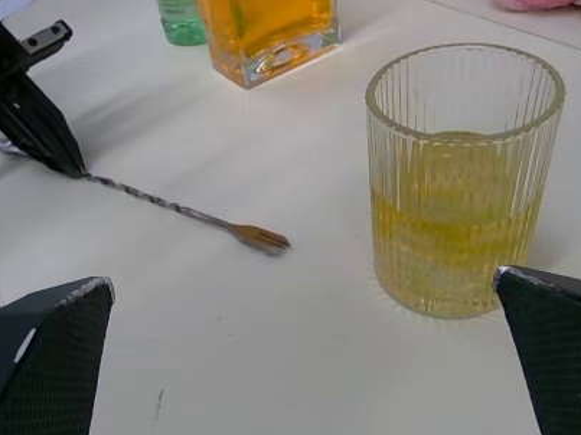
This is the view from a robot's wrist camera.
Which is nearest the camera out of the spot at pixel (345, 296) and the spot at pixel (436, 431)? the spot at pixel (436, 431)
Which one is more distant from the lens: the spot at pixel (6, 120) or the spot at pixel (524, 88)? the spot at pixel (6, 120)
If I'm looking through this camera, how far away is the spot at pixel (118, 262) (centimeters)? about 29.6 centimeters
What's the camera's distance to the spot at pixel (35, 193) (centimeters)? about 35.2 centimeters
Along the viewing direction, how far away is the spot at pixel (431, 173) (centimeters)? about 20.3 centimeters
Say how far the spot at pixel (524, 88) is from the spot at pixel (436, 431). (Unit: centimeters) about 13.3 centimeters
